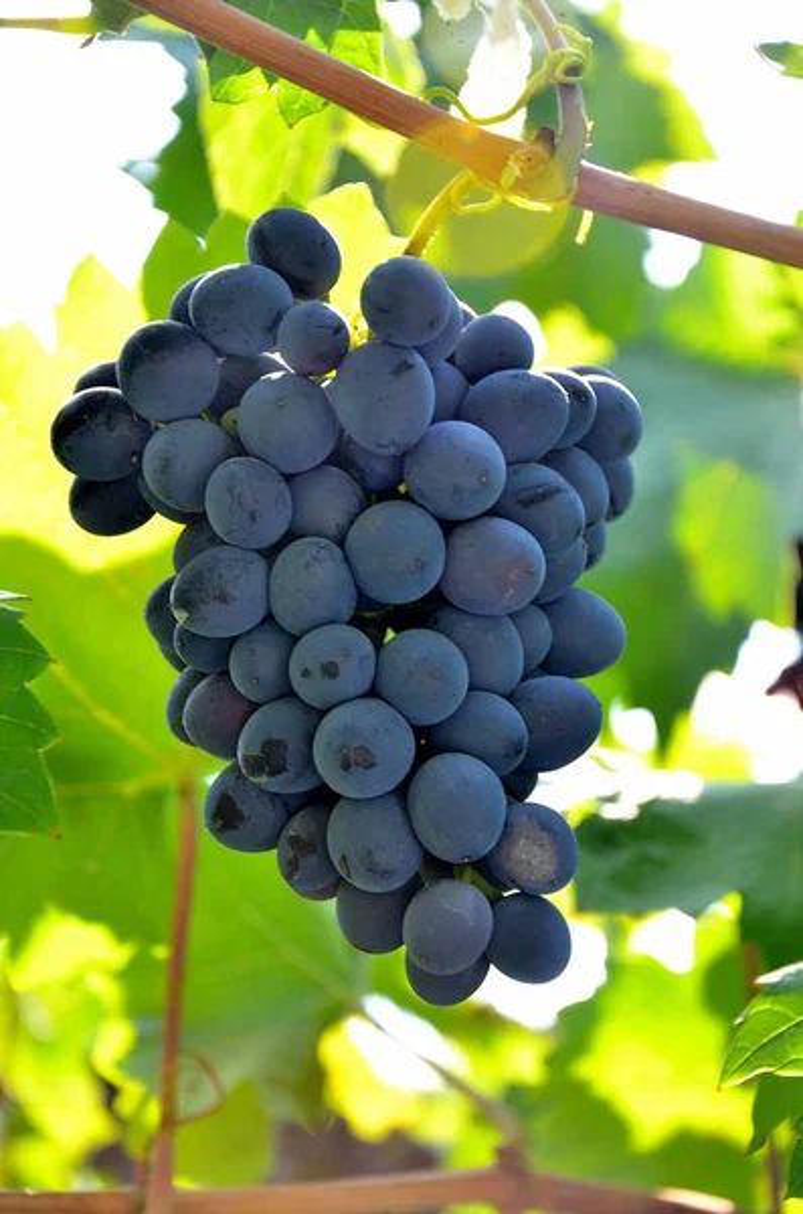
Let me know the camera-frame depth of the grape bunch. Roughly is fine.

15 inches

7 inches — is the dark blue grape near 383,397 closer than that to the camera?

no

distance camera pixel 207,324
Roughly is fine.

16 inches

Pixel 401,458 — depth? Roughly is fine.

16 inches

